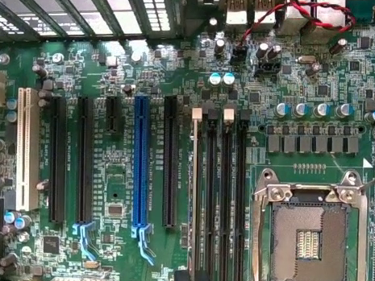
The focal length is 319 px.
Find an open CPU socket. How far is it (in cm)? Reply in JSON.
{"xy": [308, 239], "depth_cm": 21.7}
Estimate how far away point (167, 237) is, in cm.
22.6
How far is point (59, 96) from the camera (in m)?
0.225
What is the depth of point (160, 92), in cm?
22.7
